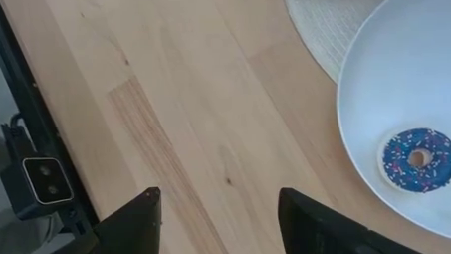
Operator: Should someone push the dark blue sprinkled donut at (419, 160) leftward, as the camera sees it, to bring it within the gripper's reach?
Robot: yes
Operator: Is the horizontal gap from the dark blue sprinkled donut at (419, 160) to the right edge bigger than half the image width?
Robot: no
